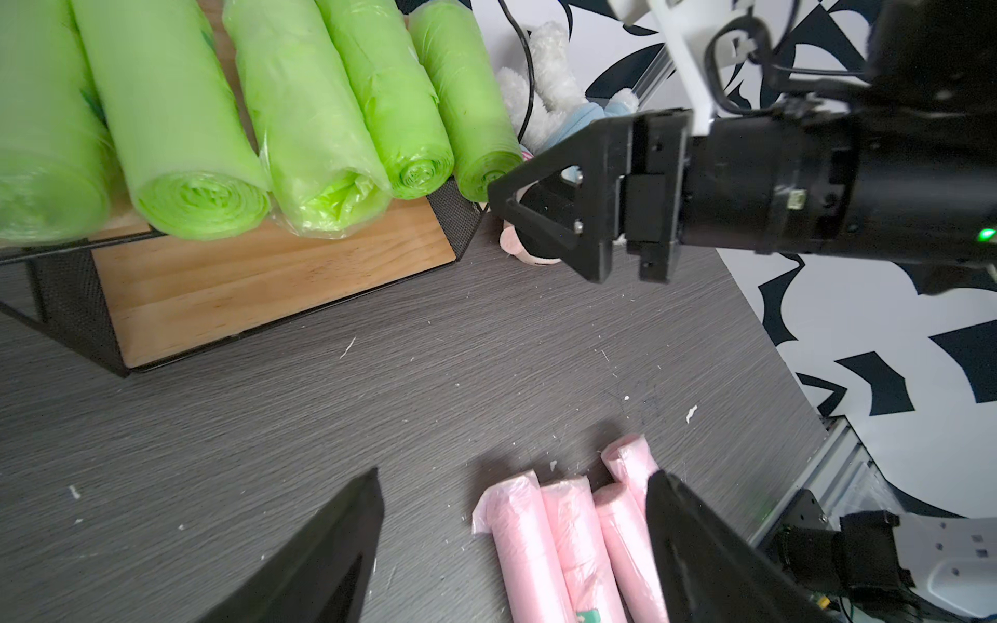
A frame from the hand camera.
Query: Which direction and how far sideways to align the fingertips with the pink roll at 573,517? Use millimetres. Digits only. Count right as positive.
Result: 59
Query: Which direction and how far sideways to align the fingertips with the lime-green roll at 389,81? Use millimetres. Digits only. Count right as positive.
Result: -68
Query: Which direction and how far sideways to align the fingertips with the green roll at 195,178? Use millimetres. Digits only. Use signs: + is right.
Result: -128
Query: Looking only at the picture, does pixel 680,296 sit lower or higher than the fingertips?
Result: higher
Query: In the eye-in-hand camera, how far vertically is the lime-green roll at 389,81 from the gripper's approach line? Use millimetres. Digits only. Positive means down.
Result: -103
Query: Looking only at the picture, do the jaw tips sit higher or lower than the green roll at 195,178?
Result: lower
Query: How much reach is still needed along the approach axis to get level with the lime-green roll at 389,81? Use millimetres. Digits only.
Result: 169
